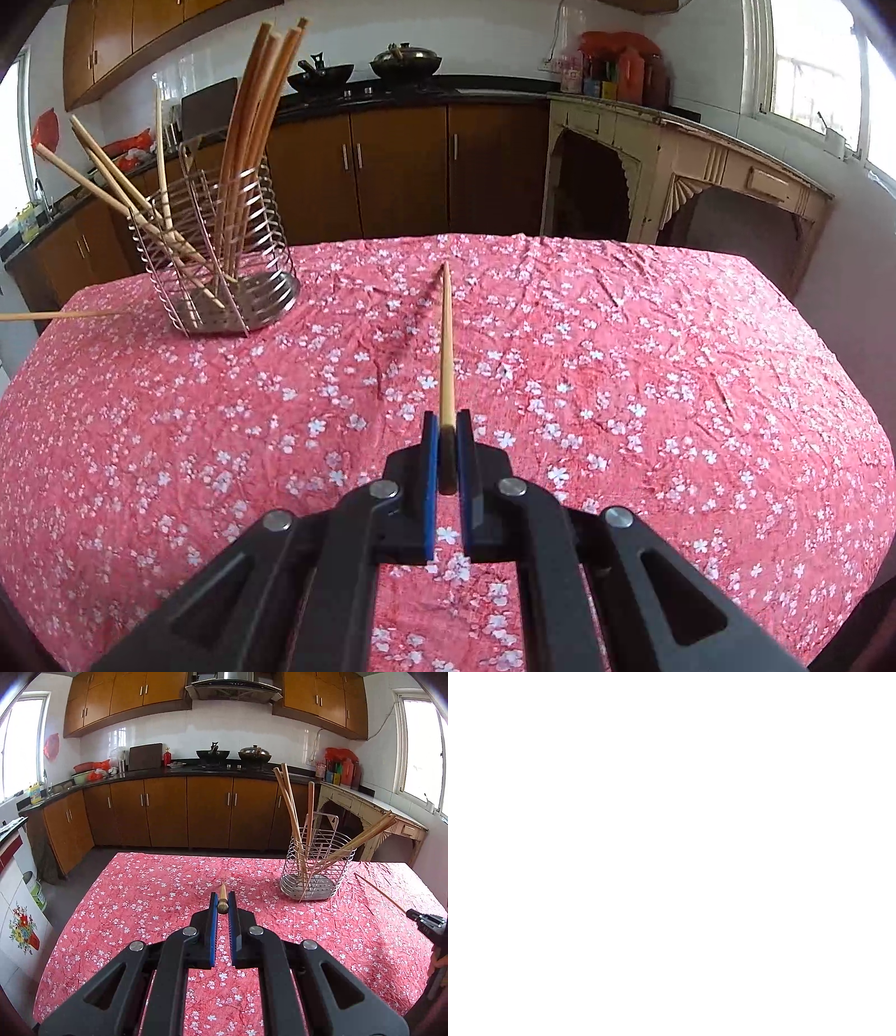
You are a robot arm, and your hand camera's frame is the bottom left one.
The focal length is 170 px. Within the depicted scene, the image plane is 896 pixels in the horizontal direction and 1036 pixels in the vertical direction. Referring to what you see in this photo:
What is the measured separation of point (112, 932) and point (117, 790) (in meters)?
1.490

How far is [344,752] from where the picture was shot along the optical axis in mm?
1396

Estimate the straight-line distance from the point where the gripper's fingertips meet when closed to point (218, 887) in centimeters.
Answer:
23.0

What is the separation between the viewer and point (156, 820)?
1.468 meters

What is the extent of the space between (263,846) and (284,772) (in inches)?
57.31

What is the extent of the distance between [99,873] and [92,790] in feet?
2.690

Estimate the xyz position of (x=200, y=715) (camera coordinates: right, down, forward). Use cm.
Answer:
(-24.2, -149.2, 141.5)

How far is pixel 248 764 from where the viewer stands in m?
1.445

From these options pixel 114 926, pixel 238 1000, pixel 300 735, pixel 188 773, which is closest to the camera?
pixel 238 1000

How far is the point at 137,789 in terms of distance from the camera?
1.297m

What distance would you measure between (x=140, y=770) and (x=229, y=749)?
39.57 inches

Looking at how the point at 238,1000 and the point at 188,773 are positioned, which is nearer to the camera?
the point at 238,1000

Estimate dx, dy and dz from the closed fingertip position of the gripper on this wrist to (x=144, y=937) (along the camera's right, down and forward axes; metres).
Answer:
(-0.128, 0.101, 0.106)

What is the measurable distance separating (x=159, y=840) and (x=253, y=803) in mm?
930

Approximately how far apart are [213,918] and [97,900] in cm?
32.6

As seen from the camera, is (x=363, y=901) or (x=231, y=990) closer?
(x=231, y=990)

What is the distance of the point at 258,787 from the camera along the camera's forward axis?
1.329 metres

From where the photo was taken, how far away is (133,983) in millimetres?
44

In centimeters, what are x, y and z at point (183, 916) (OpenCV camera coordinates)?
(-7.0, 11.0, 28.6)

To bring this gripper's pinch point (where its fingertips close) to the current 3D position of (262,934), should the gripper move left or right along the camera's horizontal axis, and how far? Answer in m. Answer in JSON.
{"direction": "right", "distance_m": 0.019}

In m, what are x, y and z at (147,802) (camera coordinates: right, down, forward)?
(-0.661, -0.455, 1.365)

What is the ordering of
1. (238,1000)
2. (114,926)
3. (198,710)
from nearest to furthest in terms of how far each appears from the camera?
(238,1000) → (114,926) → (198,710)

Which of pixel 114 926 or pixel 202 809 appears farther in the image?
pixel 202 809

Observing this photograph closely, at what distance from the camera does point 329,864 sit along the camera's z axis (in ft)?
1.033

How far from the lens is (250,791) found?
1348mm

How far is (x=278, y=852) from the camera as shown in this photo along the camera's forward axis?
167.7 centimetres

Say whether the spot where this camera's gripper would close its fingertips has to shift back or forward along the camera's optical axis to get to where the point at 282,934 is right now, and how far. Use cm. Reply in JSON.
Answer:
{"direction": "forward", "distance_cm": 13.0}
